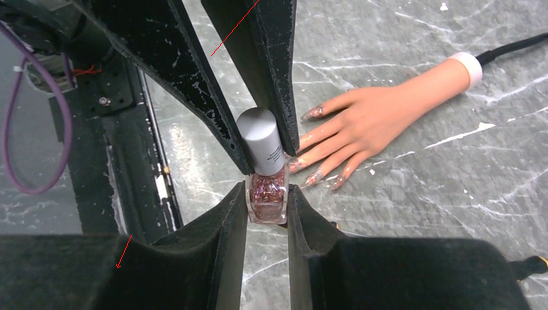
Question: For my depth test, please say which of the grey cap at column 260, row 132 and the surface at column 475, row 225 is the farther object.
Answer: surface at column 475, row 225

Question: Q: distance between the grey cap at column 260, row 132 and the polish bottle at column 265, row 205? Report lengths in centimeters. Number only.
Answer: 4.3

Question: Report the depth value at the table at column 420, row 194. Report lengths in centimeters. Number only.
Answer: 36.0

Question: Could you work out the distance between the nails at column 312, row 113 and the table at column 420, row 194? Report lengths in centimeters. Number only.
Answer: 17.4

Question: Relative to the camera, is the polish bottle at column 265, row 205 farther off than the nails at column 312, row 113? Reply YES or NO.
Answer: NO

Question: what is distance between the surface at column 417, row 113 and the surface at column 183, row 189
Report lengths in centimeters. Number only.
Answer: 31.1

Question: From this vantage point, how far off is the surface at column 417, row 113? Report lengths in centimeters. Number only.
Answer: 34.2

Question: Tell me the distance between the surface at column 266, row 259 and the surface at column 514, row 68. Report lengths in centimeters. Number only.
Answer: 42.2

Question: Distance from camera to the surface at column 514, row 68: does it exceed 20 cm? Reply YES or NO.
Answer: YES

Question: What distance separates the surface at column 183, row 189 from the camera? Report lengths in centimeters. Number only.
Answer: 36.9

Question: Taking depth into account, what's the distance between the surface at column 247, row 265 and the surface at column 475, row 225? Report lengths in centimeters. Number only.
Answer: 29.3

